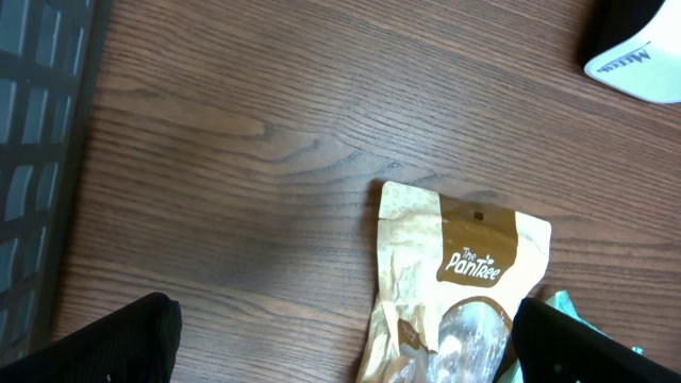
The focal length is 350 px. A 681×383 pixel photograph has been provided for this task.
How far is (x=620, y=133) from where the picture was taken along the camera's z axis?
285 mm

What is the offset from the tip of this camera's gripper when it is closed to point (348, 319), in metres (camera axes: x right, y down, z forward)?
(0.006, 0.066, 0.174)

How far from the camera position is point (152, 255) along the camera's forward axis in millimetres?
243

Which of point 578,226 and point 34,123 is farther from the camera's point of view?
point 578,226

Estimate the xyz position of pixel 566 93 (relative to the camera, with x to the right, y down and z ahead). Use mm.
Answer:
(180, -79, 274)

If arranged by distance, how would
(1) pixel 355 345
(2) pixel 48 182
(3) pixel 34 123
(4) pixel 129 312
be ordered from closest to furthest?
(4) pixel 129 312 → (3) pixel 34 123 → (2) pixel 48 182 → (1) pixel 355 345

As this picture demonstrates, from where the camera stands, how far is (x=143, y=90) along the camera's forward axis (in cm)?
23.1

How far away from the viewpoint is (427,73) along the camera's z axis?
257 mm

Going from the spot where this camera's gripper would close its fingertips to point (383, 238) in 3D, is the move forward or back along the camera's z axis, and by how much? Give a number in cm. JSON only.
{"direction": "forward", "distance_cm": 13.5}

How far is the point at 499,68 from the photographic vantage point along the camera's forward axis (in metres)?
0.264

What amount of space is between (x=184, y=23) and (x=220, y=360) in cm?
24.2

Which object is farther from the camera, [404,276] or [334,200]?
[334,200]

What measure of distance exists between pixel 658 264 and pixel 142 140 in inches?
17.15

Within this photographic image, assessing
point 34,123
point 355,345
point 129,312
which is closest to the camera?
point 129,312

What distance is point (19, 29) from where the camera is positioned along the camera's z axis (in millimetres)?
154

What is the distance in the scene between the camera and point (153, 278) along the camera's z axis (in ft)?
0.803

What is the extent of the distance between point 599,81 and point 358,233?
232mm

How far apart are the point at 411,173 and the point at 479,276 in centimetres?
8.9

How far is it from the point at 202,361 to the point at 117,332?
215mm

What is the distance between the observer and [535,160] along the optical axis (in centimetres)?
27.7

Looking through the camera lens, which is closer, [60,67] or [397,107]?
[60,67]

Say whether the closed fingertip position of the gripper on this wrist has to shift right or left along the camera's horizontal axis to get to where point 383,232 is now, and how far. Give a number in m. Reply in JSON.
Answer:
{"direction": "right", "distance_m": 0.029}

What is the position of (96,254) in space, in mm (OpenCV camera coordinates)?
(-170, 43, 237)

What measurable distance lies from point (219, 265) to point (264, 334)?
0.208ft

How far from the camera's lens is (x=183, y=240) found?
0.804 feet

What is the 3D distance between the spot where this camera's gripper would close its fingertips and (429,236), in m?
0.148

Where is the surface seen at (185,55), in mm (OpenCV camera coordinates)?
(-106, -92, 232)
